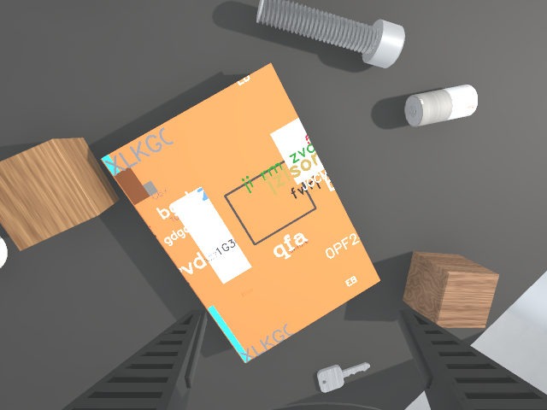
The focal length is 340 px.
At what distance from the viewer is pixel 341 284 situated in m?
0.29

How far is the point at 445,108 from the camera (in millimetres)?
270

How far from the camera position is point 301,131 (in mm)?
252

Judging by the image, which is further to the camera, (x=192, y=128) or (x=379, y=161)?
(x=379, y=161)

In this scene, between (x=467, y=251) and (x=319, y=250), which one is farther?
(x=467, y=251)

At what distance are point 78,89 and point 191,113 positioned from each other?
0.09 m

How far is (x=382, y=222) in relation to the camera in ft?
1.02

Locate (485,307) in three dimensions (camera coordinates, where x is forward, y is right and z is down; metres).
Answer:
(0.288, 0.182, 0.088)

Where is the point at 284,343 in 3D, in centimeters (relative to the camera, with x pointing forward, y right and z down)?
(31.8, 1.0, 13.1)

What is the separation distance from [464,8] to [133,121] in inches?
11.27

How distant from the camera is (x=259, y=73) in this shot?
0.24 m

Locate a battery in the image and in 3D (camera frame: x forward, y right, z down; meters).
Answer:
[440,105], at (0.268, 0.133, -0.080)

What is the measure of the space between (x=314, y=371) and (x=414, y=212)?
0.601 feet

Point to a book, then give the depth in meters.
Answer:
(246, 213), 0.258 meters

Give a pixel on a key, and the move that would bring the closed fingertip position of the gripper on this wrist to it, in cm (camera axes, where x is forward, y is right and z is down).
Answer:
(337, 376), offset (19.9, 5.2, 12.6)

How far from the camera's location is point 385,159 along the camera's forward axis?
0.975 feet

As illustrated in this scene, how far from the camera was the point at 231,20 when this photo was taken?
0.25 metres

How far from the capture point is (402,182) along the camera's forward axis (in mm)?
305

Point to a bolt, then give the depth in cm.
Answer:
(337, 30), 24.5 cm

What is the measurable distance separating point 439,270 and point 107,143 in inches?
11.27

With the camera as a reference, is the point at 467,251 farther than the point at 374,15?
Yes

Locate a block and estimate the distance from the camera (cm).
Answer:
(51, 190), 20.6 cm
